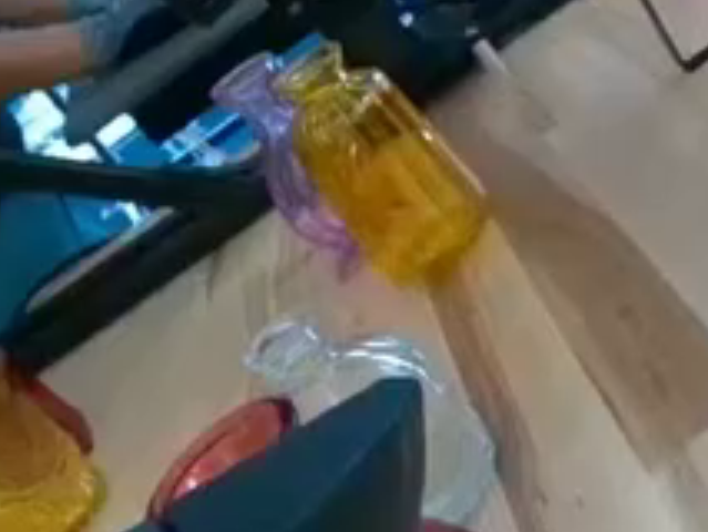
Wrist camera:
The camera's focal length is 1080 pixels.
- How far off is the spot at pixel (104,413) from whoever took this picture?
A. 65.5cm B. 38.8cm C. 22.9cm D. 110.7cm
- A
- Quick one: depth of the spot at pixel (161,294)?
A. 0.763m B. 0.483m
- A
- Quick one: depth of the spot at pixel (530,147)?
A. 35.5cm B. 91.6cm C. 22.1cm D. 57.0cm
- D
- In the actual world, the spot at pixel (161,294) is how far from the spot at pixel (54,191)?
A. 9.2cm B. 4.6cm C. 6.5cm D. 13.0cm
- A
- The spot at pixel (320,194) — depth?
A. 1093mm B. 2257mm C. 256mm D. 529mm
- D
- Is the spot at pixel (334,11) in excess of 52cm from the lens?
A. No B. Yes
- B
